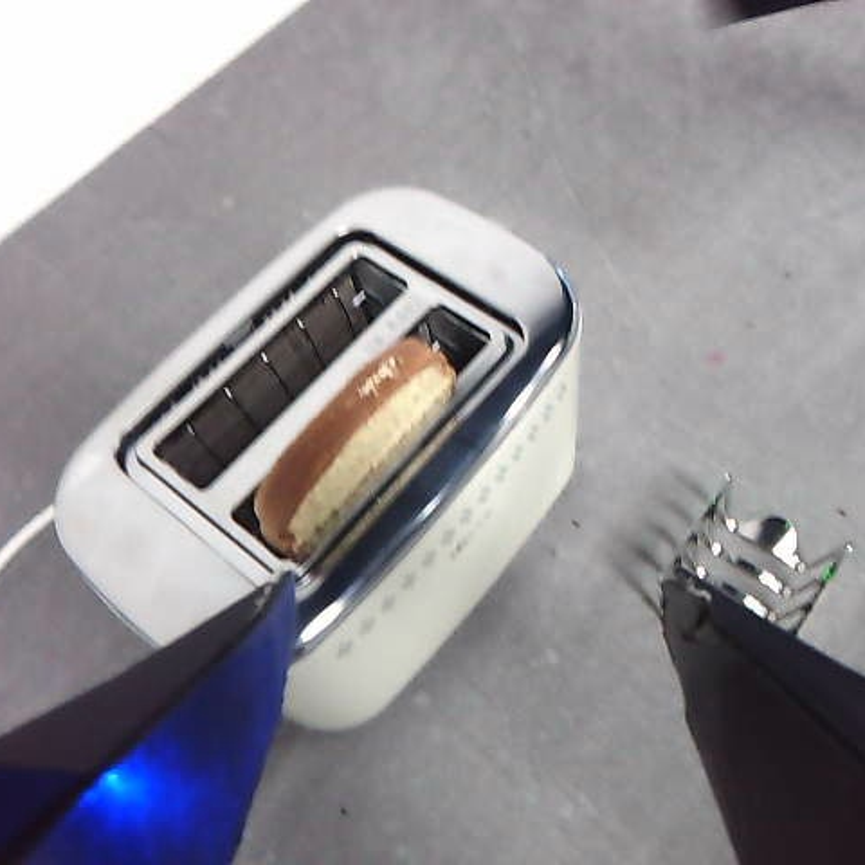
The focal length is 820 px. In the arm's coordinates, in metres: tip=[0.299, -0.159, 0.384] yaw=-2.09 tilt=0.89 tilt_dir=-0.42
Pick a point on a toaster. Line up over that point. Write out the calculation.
Toaster: pixel (431, 593)
Spot straight below the gripper: (573, 820)
Gap right in the picture ≈ -0.060 m
Gap up in the picture ≈ 0.093 m
Picture right, in the arm's axes = (cos(yaw), sin(yaw)) = (cos(-2.09), sin(-2.09)) = (-0.496, -0.868)
Picture up, in the arm's axes = (-sin(yaw), cos(yaw)) = (0.868, -0.496)
Move = gap right × picture right + gap up × picture up = -0.060 × (-0.496, -0.868) + 0.093 × (0.868, -0.496) = (0.110, 0.006) m
Target = tip + move = (0.299, -0.159) + (0.110, 0.006) = (0.409, -0.153) m
Length of the move = √(0.110² + 0.006²) = 0.110 m
Lined up already (within 0.02 m)? 0.110 ≥ 0.02, so no
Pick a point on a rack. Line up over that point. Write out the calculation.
Rack: pixel (759, 561)
Spot straight below the gripper: (573, 820)
Gap right in the picture ≈ 0.123 m
Gap up in the picture ≈ 0.141 m
Picture right, in the arm's axes = (cos(yaw), sin(yaw)) = (cos(-2.09), sin(-2.09)) = (-0.496, -0.868)
Picture up, in the arm's axes = (-sin(yaw), cos(yaw)) = (0.868, -0.496)
Move = gap right × picture right + gap up × picture up = 0.123 × (-0.496, -0.868) + 0.141 × (0.868, -0.496) = (0.061, -0.177) m
Target = tip + move = (0.299, -0.159) + (0.061, -0.177) = (0.360, -0.336) m
Length of the move = √(0.061² + (-0.177)²) = 0.187 m
Lined up already (within 0.02 m)? 0.187 ≥ 0.02, so no
